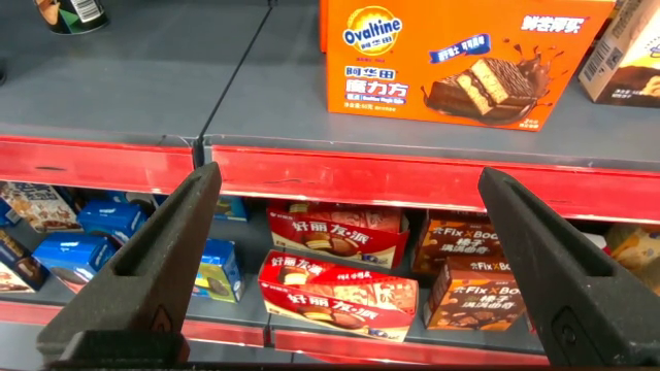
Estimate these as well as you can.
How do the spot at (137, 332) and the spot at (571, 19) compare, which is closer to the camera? the spot at (137, 332)
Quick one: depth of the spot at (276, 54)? 36.2 centimeters
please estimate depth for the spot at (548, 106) 24.4 centimeters
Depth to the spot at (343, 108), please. 27.9 centimeters
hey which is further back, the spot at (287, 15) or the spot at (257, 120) the spot at (287, 15)
